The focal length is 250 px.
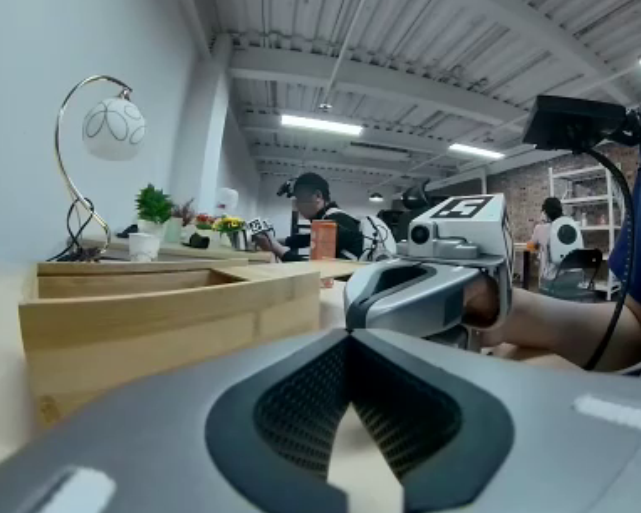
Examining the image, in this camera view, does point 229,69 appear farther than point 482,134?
No

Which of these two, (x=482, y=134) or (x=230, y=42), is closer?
(x=230, y=42)

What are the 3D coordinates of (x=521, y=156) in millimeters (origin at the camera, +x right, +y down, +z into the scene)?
(4055, -1896, 3954)

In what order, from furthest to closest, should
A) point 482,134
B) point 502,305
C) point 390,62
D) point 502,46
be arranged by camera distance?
point 482,134 → point 390,62 → point 502,46 → point 502,305

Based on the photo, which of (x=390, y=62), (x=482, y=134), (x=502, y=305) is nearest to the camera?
(x=502, y=305)

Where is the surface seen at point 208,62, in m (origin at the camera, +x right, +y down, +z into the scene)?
(-1.353, -2.183, 2.301)

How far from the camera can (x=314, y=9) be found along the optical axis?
1919 mm

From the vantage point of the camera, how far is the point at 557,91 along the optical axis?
242.3 centimetres

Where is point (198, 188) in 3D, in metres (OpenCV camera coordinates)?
(-1.280, -0.676, 2.460)

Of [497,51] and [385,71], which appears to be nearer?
[497,51]

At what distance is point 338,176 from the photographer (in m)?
5.349

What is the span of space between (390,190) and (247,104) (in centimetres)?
355.6

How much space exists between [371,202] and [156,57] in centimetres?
470.7

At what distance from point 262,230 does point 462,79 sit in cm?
374.5

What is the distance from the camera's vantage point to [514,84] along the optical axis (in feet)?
8.556

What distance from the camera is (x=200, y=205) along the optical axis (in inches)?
100.39

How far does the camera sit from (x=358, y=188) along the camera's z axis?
17.658ft

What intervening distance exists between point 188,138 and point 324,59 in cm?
203.2

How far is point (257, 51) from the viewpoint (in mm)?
2635

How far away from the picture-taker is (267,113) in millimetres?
4618

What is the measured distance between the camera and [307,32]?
2311 millimetres

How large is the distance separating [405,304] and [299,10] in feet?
10.583

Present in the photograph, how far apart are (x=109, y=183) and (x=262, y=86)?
328.6cm
